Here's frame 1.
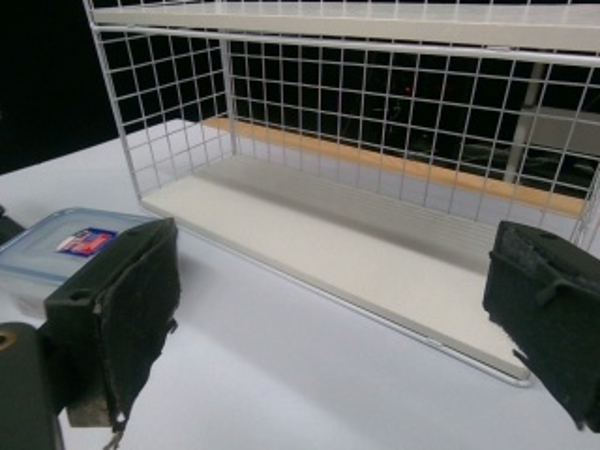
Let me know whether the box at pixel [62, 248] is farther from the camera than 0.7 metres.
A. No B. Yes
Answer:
A
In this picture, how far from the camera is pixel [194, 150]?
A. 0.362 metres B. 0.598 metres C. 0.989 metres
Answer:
B
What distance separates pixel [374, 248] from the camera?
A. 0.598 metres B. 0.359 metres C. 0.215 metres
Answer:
B
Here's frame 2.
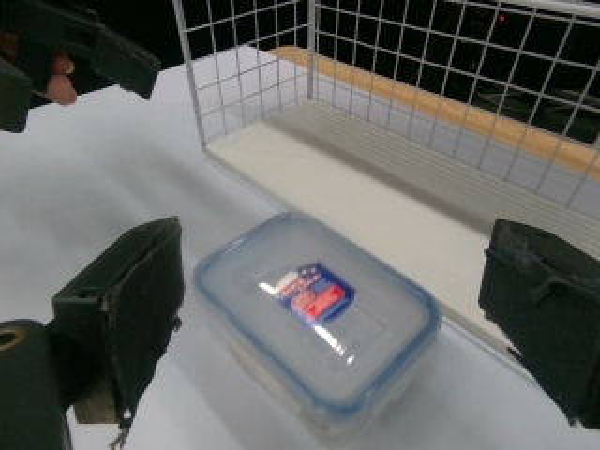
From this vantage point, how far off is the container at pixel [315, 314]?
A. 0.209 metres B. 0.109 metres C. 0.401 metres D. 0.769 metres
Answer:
A
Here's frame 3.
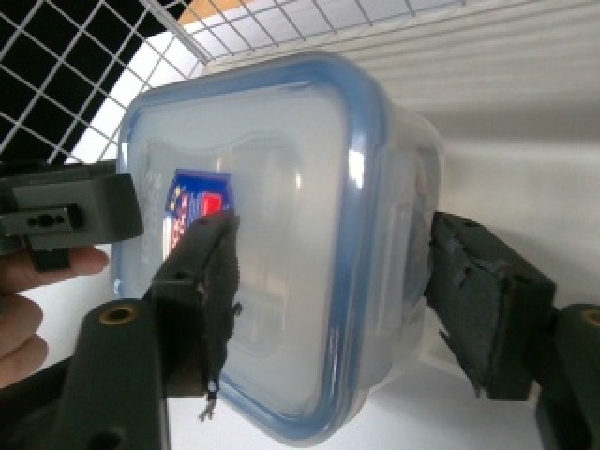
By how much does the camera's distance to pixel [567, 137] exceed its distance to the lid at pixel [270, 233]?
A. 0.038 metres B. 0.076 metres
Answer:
A
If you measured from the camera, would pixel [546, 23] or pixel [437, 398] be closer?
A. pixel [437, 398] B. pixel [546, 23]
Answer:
A
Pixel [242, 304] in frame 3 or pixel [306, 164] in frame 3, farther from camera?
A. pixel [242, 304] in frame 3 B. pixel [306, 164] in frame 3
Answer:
A
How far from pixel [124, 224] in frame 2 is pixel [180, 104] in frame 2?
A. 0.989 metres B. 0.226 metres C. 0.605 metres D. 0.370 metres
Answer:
B
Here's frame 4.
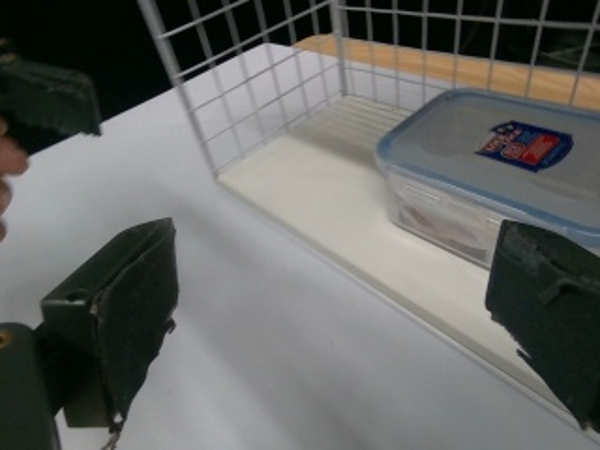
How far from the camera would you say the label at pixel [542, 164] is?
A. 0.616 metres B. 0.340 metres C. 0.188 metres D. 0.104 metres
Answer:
C
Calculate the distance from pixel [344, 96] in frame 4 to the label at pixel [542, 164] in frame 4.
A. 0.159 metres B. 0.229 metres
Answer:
B
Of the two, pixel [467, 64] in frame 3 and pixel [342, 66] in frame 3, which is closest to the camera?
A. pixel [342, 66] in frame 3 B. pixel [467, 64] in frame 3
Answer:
A
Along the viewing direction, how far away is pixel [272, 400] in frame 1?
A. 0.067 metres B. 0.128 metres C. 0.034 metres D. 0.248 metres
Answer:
D
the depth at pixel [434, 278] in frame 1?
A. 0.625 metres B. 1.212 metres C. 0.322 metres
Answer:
C
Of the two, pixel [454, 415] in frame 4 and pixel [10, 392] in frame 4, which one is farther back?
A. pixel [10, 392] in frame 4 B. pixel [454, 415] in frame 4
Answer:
B
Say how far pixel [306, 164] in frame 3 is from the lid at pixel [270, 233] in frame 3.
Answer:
0.019 metres.
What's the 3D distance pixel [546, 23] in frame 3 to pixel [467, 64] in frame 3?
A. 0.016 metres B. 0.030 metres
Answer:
B
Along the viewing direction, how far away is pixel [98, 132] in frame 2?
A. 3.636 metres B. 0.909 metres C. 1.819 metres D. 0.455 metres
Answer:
D
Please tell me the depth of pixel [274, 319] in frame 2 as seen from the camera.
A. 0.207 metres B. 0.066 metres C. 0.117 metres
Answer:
A
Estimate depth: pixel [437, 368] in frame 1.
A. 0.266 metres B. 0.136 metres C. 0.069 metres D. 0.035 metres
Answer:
A
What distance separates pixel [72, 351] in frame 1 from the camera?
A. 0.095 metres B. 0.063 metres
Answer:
B
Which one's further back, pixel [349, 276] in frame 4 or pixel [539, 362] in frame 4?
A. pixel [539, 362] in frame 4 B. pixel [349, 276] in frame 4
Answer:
B
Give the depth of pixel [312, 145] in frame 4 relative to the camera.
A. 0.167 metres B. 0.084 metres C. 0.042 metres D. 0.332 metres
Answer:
D
